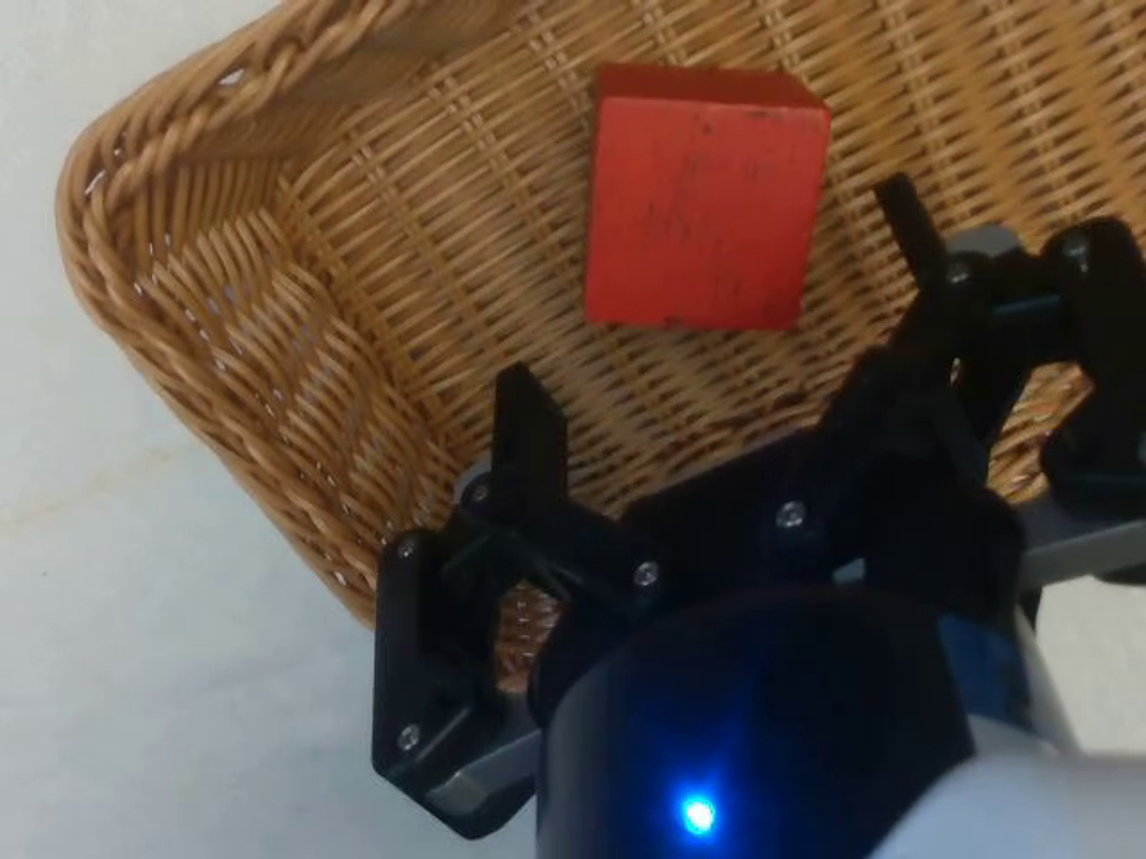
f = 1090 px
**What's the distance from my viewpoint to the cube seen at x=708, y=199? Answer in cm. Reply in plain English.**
About 24.4cm.

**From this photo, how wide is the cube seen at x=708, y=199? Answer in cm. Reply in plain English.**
Around 5.0cm, I'd say.

